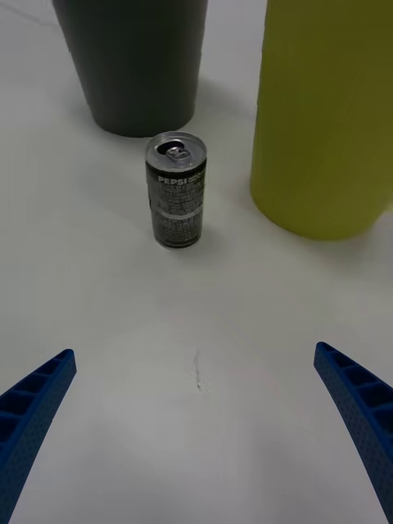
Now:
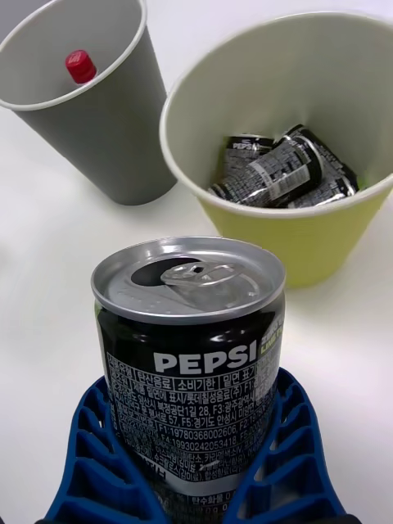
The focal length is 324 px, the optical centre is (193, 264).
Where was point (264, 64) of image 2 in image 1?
out of view
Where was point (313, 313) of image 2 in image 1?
[349, 265]
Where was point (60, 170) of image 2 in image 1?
[37, 92]
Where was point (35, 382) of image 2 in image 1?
out of view
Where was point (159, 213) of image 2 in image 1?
hidden
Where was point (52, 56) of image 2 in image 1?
out of view
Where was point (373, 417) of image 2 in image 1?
out of view
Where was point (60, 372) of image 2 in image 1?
out of view
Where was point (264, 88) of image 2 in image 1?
out of view
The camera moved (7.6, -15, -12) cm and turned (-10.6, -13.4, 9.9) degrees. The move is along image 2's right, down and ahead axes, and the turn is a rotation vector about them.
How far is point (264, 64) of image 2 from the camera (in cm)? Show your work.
Match in image 1: out of view, so can't triangulate
Depth by eye ≈ 31.3 cm
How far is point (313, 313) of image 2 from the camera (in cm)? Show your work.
Match in image 1: (349, 265)
Lens distortion: small
Without the rotation = (349, 265) rotated by (10.6, 13.4, -9.9) degrees = (454, 160)
Parallax in y = 160 − 313 = -153 px
Pixels from centre = 160 − 264 = -104 px
Depth = (focal length × move down − pixels from centre × move ahead) ÷ parallax = (324 × (-15) − (-104) × (-12)) ÷ (-153) = (-4860 − 1248) ÷ (-153) = -6108 ÷ (-153) = 39.9 cm
